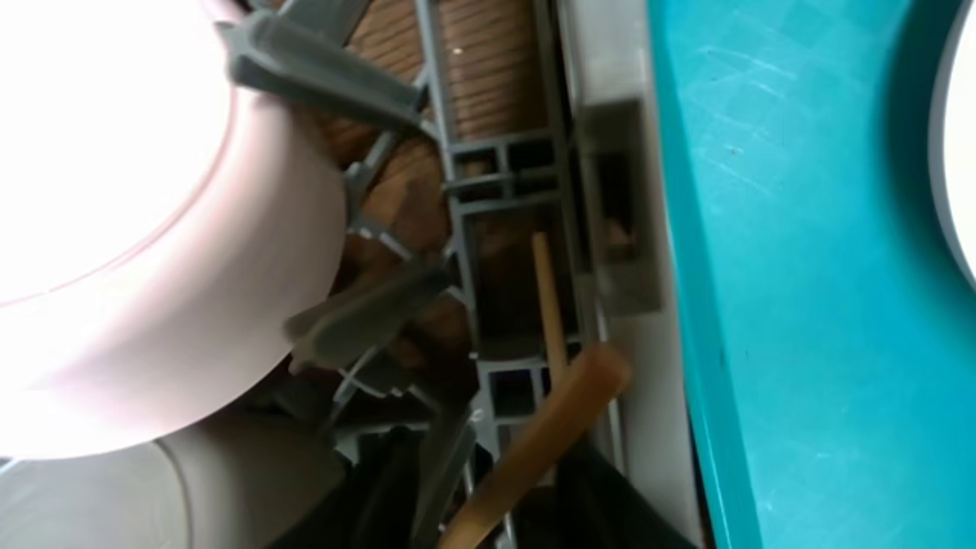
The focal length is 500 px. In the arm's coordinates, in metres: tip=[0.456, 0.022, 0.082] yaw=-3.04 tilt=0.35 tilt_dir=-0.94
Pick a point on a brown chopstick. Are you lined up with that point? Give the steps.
Brown chopstick: at (551, 313)
Where the gripper would land: (525, 349)
Error right in the image: about 0.007 m
Error up in the image: about 0.012 m
Image right, in the arm's axes = (cos(yaw), sin(yaw)) = (cos(-3.04), sin(-3.04)) = (-0.995, -0.101)
Image up, in the arm's axes = (-sin(yaw), cos(yaw)) = (0.101, -0.995)
Move = error right * image right + error up * image up = 0.007 * (-0.995, -0.101) + 0.012 * (0.101, -0.995) = (-0.006, -0.013) m
Goal = tip + move = (0.456, 0.022) + (-0.006, -0.013) = (0.450, 0.009) m
Length of the move = sqrt((-0.006)^2 + (-0.013)^2) = 0.014 m
Lined up (within 0.02 m)? 0.014 < 0.02, so yes
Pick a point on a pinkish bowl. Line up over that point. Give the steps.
Pinkish bowl: at (138, 214)
Where the gripper would land: (525, 349)
Error right in the image: about -0.065 m
Error up in the image: about 0.045 m
Image right, in the arm's axes = (cos(yaw), sin(yaw)) = (cos(-3.04), sin(-3.04)) = (-0.995, -0.101)
Image up, in the arm's axes = (-sin(yaw), cos(yaw)) = (0.101, -0.995)
Move = error right * image right + error up * image up = -0.065 * (-0.995, -0.101) + 0.045 * (0.101, -0.995) = (0.069, -0.038) m
Goal = tip + move = (0.456, 0.022) + (0.069, -0.038) = (0.525, -0.016) m
Length of the move = sqrt(0.069^2 + (-0.038)^2) = 0.079 m
Already lined up (within 0.02 m)? 0.079 >= 0.02, so no
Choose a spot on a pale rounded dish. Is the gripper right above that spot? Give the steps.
Pale rounded dish: at (138, 496)
Where the gripper would land: (525, 349)
Error right in the image: about -0.083 m
Error up in the image: about -0.022 m
Image right, in the arm's axes = (cos(yaw), sin(yaw)) = (cos(-3.04), sin(-3.04)) = (-0.995, -0.101)
Image up, in the arm's axes = (-sin(yaw), cos(yaw)) = (0.101, -0.995)
Move = error right * image right + error up * image up = -0.083 * (-0.995, -0.101) + (-0.022) * (0.101, -0.995) = (0.080, 0.030) m
Goal = tip + move = (0.456, 0.022) + (0.080, 0.030) = (0.536, 0.052) m
Length of the move = sqrt(0.080^2 + 0.030^2) = 0.085 m
Lined up (within 0.02 m)? 0.085 >= 0.02, so no
